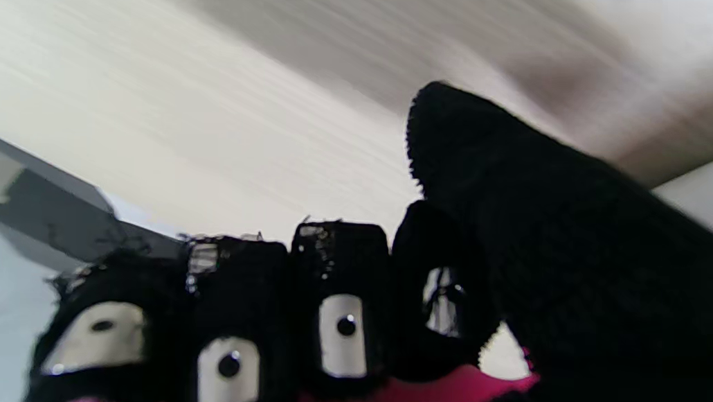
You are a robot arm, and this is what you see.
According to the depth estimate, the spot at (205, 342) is 70 mm from the camera.
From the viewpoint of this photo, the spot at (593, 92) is 100 mm away.
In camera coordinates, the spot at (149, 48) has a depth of 136 mm.
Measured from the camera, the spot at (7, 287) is 354 mm away.
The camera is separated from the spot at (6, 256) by 361 mm.
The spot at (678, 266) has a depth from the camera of 53 mm.
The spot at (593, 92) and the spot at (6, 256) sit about 507 mm from each other.
